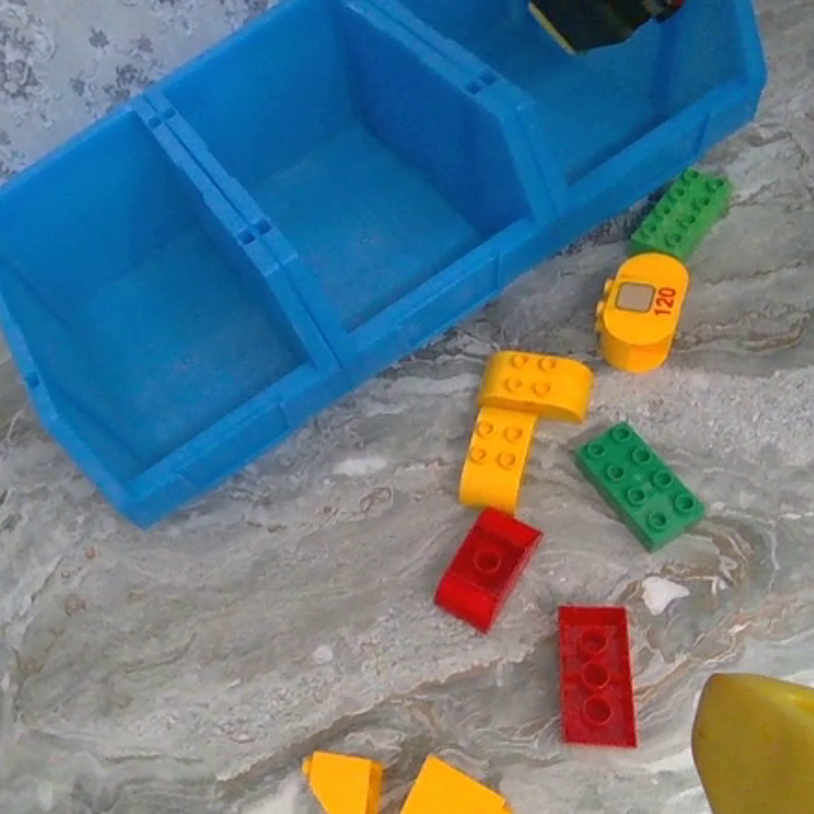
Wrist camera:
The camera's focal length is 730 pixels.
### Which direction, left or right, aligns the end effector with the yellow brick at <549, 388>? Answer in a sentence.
Aligning the TCP with the yellow brick at <549, 388> requires a shift to the right.

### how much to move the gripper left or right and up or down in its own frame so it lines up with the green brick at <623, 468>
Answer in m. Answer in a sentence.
To center the green brick at <623, 468> on the tool axis, the gripper moves 0.157 meters to the right and 0.103 meters down.

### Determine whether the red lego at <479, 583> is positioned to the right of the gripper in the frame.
Yes

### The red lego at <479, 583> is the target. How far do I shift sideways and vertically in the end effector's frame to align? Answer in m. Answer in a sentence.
Aligning the claw with the red lego at <479, 583> in the gripper's own frame takes 0.080 meters to the right and 0.156 meters down.

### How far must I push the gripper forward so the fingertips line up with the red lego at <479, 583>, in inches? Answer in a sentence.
The approach-axis offset between the TCP and the red lego at <479, 583> is 9.6 inches.

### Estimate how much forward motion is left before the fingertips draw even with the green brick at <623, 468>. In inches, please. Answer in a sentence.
Along where the gripper points, the separation between its tips and the green brick at <623, 468> is 10.7 inches.

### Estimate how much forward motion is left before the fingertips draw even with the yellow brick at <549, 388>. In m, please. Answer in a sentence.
Along the tool axis, the yellow brick at <549, 388> sits beyond the tool tip by 0.319 meters.

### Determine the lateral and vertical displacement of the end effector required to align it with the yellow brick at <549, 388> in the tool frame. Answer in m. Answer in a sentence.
To line the gripper up with the yellow brick at <549, 388> in its own frame, it should move 0.127 meters to the right and 0.077 meters down.

